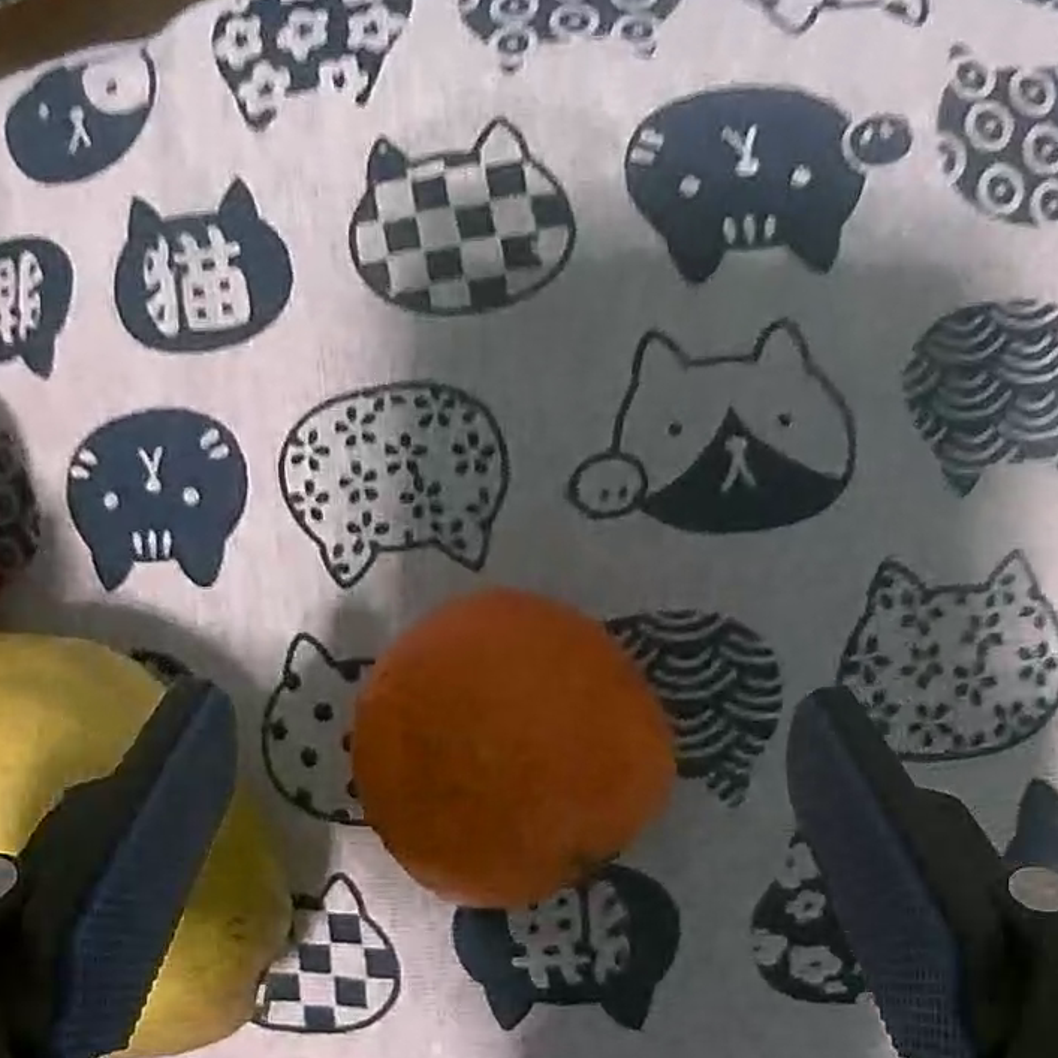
1. What gripper opening do I need for the small orange at (514, 748) in millimetres? Roughly is fine.
43
2. What's the depth of the small orange at (514, 748) in this frame in millimetres? Roughly is fine.
116
